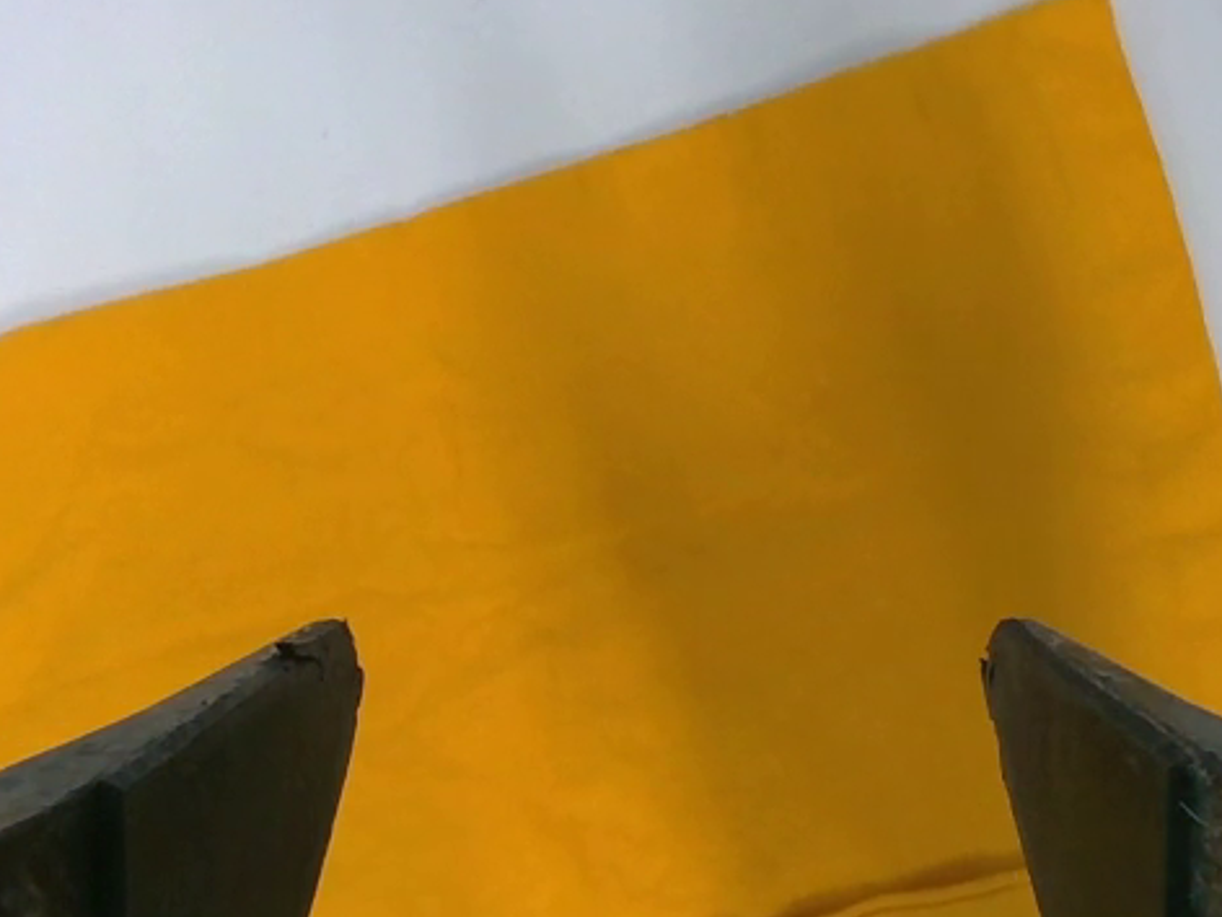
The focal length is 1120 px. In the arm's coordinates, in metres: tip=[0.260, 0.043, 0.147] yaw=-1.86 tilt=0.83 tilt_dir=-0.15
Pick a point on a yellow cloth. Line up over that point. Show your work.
Yellow cloth: at (744, 407)
Where the gripper would land: (756, 552)
Error right in the image ≈ -0.003 m
Error up in the image ≈ 0.037 m
Image right, in the arm's axes = (cos(yaw), sin(yaw)) = (cos(-1.86), sin(-1.86)) = (-0.285, -0.958)
Image up, in the arm's axes = (-sin(yaw), cos(yaw)) = (0.958, -0.285)
Move = error right × image right + error up × image up = -0.003 × (-0.285, -0.958) + 0.037 × (0.958, -0.285) = (0.036, -0.008) m
Target = tip + move = (0.260, 0.043) + (0.036, -0.008) = (0.296, 0.035) m
Length of the move = √(0.036² + (-0.008)²) = 0.037 m
Lined up to begin with (within 0.02 m)? 0.037 ≥ 0.02, so no
